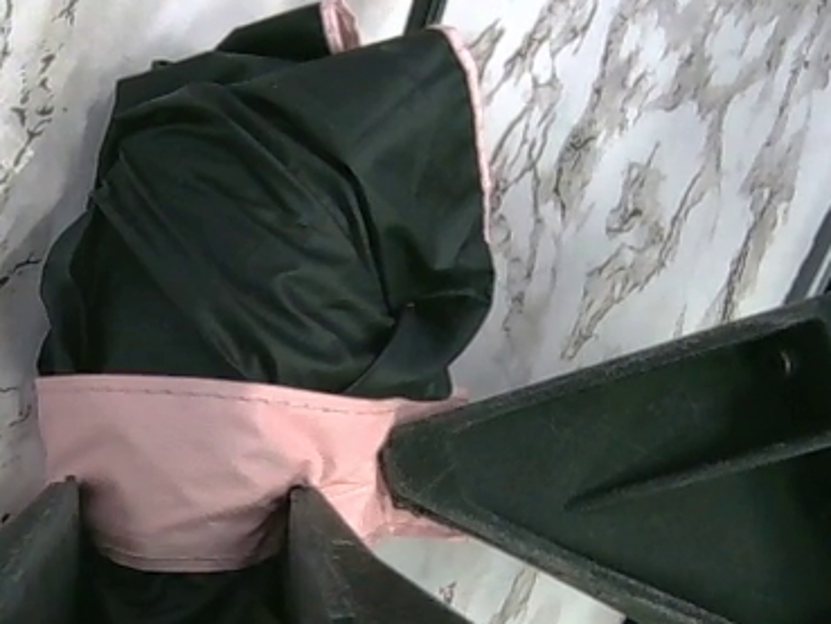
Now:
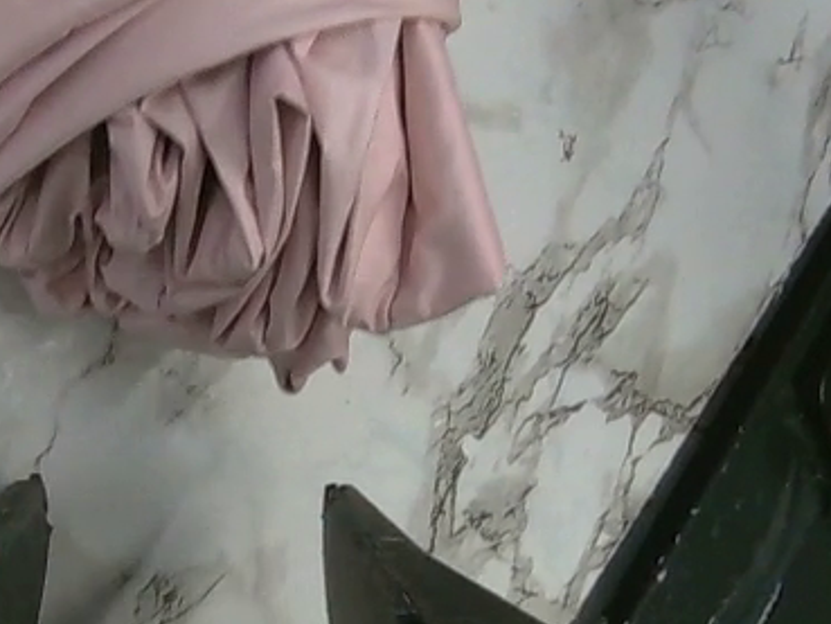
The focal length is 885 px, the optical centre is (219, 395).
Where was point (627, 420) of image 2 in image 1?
out of view
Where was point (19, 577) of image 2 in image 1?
on the gripper
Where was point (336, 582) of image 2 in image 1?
on the gripper
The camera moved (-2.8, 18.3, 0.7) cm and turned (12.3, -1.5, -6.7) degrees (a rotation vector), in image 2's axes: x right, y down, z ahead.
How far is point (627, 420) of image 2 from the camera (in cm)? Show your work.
Same point in image 1: out of view, so can't triangulate
Estimated depth ≈ 25.5 cm
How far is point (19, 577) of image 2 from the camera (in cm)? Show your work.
Same point in image 1: it moves with the camera, so can't triangulate
Estimated depth ≈ 12.2 cm
